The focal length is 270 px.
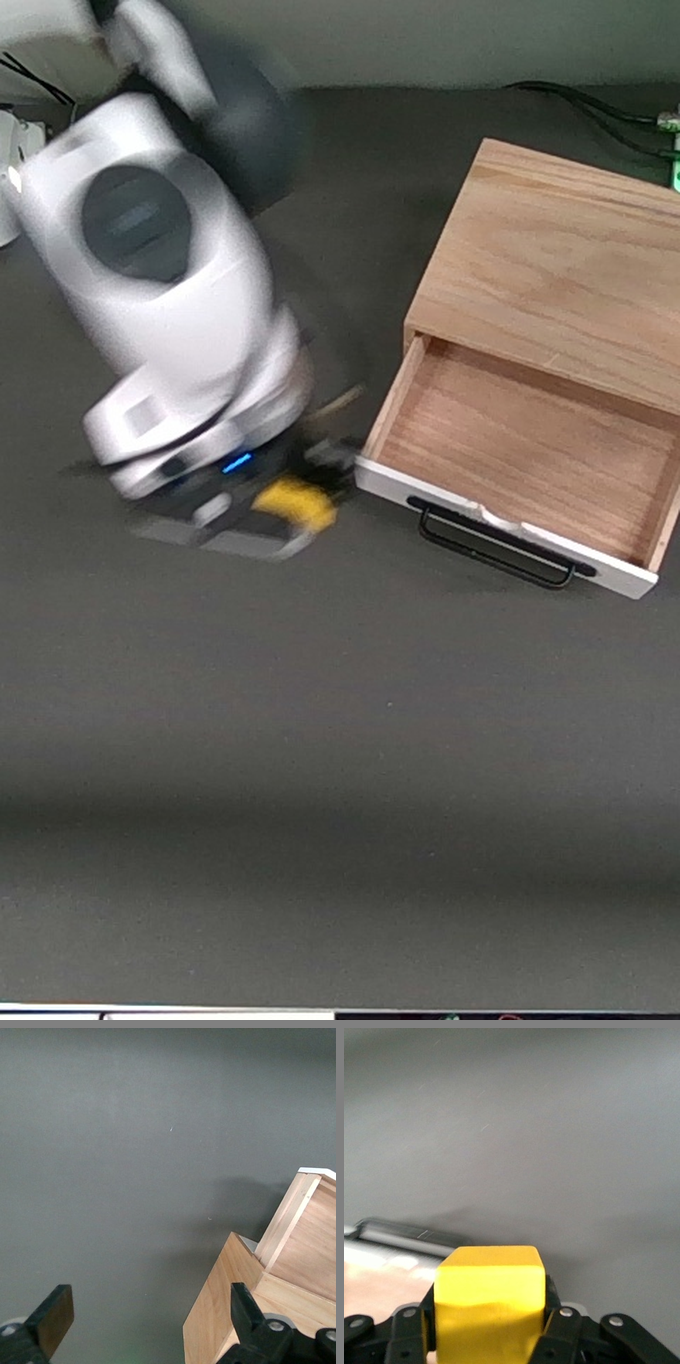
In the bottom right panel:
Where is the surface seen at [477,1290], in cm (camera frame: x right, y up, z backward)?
(-1.6, -4.4, -12.5)

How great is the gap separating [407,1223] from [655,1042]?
1.678ft

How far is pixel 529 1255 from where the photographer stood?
0.15m

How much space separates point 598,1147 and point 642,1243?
179mm

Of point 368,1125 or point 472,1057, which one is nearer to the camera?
point 472,1057

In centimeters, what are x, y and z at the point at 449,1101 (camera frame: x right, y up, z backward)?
(-10.7, 16.2, -46.1)

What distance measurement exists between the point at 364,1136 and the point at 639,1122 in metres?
0.47

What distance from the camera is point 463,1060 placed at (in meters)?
0.45

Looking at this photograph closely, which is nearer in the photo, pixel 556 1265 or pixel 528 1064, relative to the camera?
pixel 528 1064

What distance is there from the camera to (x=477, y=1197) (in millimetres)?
481

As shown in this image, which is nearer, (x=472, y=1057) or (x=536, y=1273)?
(x=536, y=1273)

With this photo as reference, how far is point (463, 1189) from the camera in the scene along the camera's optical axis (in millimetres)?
482

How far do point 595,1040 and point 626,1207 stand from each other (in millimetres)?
270

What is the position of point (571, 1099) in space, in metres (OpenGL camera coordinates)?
(0.095, 0.155, -0.438)

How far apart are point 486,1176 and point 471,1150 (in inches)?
2.03

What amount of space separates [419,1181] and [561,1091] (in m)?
0.29

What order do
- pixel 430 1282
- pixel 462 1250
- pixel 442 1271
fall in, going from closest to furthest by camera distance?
pixel 442 1271, pixel 462 1250, pixel 430 1282

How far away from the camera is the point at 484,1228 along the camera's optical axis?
0.49 m

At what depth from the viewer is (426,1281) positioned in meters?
0.41

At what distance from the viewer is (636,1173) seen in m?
0.44

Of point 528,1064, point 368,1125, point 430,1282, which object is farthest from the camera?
point 368,1125

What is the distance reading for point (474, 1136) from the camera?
465 millimetres

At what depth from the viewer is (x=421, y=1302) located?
129 millimetres
